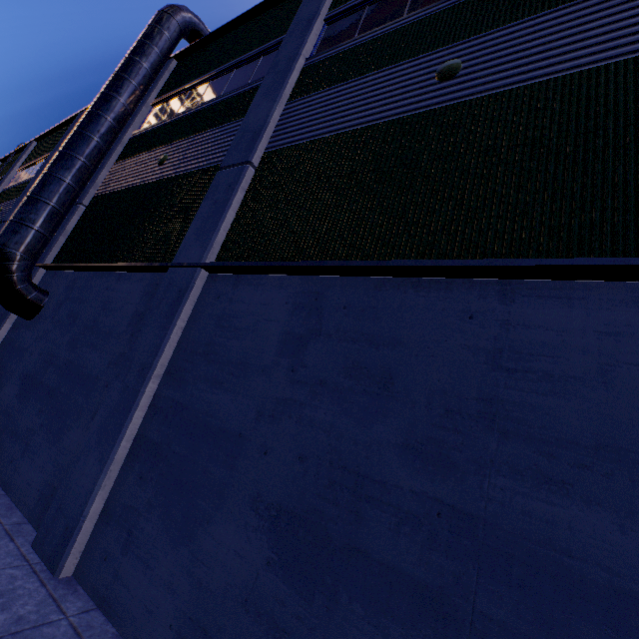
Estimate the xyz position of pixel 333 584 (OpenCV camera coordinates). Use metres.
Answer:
(0.13, 2.46, 2.96)

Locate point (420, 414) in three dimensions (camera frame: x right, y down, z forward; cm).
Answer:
(102, 96, 322)

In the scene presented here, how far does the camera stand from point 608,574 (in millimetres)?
2219

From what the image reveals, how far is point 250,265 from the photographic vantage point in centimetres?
507

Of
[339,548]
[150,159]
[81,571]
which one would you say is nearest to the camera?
[339,548]

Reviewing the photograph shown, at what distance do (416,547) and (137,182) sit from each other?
36.9 feet

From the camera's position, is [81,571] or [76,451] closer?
[81,571]

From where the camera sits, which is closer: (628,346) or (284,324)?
(628,346)

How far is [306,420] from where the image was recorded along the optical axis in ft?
12.4

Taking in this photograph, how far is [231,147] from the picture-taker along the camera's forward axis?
7.22m

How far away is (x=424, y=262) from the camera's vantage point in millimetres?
3615

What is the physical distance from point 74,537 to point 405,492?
188 inches

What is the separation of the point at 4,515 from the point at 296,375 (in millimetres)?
5803

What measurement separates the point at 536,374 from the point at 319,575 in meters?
2.77

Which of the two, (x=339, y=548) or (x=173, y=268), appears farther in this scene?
(x=173, y=268)

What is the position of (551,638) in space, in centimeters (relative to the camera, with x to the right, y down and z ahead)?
(161, 222, 222)

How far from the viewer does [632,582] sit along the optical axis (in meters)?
2.16

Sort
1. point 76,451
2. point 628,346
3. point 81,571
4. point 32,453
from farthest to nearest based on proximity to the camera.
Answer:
point 32,453 > point 76,451 > point 81,571 > point 628,346

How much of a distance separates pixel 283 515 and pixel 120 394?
11.8 ft

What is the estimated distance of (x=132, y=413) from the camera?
5.04 m

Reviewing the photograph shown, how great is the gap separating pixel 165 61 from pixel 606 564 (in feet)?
53.6

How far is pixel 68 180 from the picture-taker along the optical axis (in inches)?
368

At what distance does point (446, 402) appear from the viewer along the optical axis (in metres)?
3.15
